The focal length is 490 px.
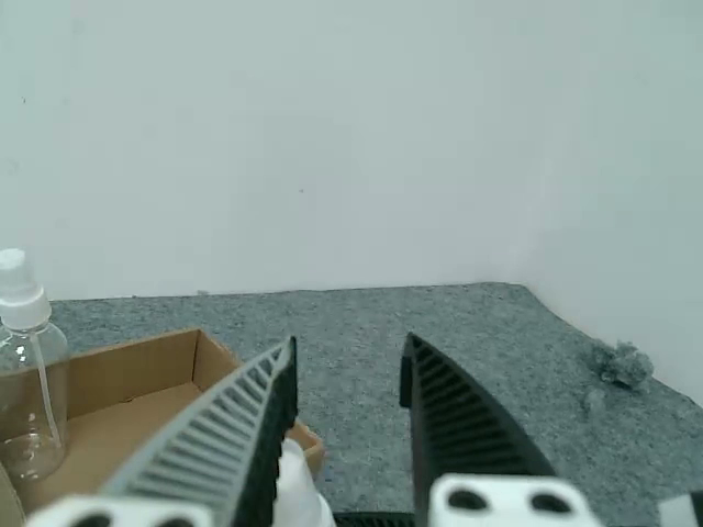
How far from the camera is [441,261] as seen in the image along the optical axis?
84.0 centimetres

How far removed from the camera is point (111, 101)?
0.510 meters

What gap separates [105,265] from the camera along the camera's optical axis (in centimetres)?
60.1

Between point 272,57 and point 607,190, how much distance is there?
1.739ft

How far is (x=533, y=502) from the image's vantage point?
72mm

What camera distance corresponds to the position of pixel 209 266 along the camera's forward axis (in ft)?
2.171

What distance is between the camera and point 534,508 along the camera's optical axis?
0.070 meters

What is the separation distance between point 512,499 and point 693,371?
0.745 m

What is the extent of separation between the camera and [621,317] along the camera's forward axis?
2.468 feet

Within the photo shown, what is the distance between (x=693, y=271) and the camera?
65.5 centimetres

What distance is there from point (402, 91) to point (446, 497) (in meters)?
0.632

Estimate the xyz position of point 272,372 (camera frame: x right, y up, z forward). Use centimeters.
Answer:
(-1.7, -2.4, 11.4)

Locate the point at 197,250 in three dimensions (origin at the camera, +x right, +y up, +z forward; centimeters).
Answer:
(-19.7, 2.2, 64.3)

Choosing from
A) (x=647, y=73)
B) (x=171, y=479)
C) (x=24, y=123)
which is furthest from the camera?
(x=647, y=73)

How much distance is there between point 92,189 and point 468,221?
21.65 inches

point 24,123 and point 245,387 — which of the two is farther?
point 24,123

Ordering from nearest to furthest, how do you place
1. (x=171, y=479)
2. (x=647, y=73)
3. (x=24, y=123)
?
(x=171, y=479)
(x=24, y=123)
(x=647, y=73)

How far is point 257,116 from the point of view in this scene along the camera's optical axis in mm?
586

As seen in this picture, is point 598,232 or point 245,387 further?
point 598,232

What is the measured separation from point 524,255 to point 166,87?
2.164 ft

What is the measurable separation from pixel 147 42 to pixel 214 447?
51.3 cm

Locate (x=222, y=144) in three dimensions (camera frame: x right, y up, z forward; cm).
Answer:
(-14.9, 14.5, 58.5)
